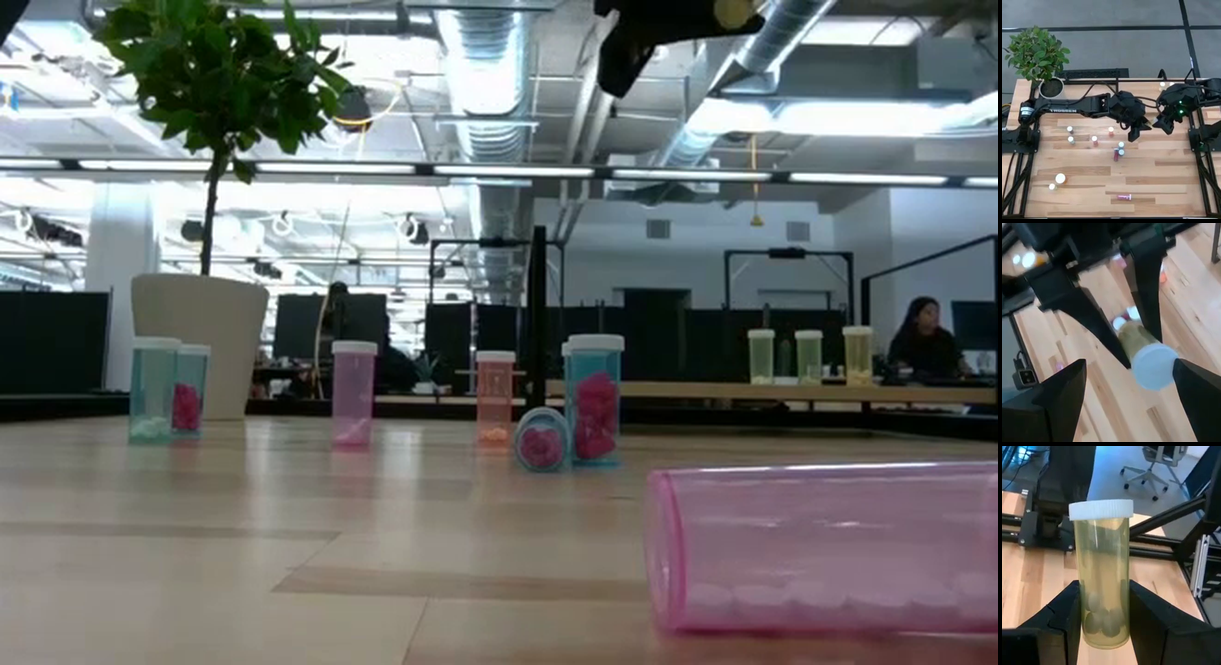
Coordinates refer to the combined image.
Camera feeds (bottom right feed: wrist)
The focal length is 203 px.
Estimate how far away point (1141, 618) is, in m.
0.078
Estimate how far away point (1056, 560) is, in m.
0.464
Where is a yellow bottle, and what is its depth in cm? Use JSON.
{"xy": [1102, 573], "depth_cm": 8.4}
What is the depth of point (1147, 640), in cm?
7.2
